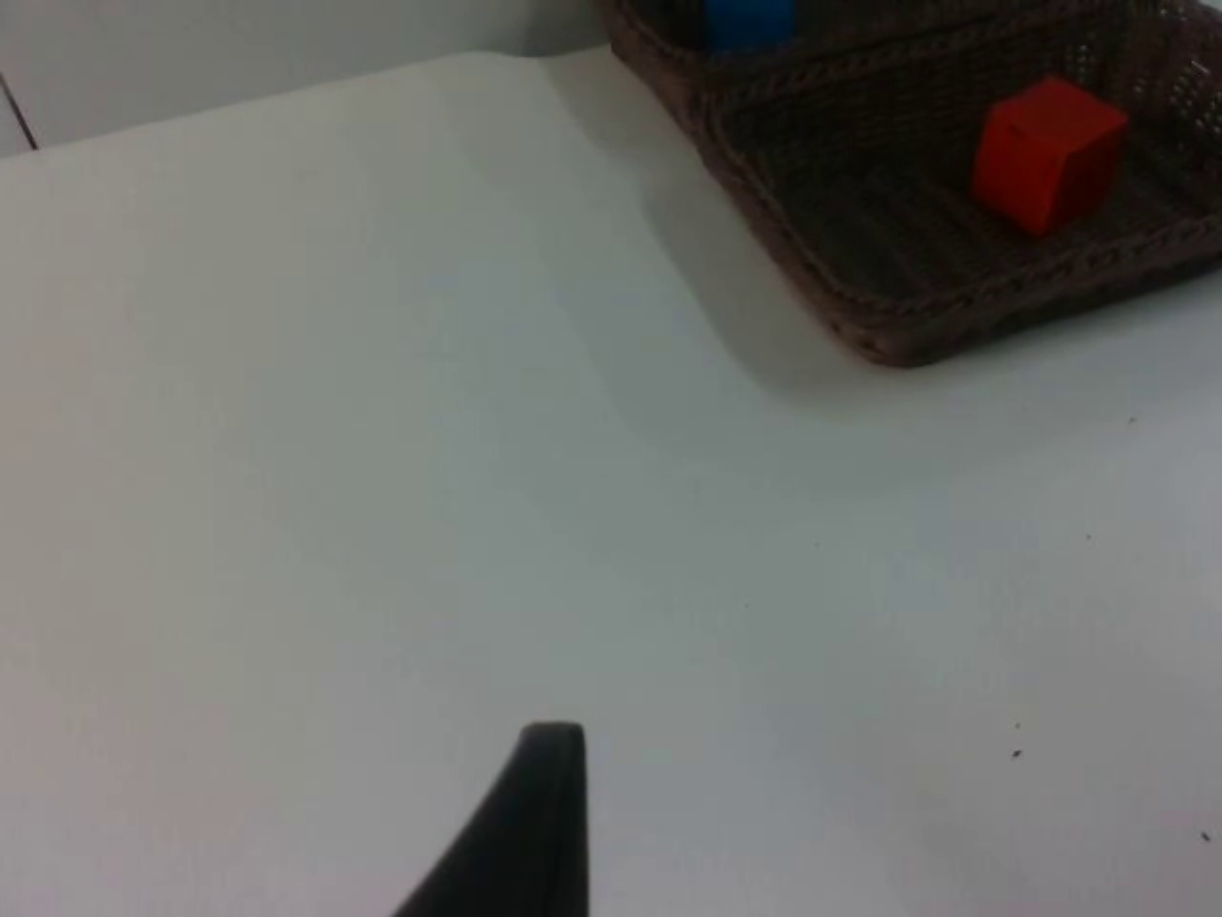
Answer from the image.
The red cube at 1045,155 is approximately 70 mm in width.
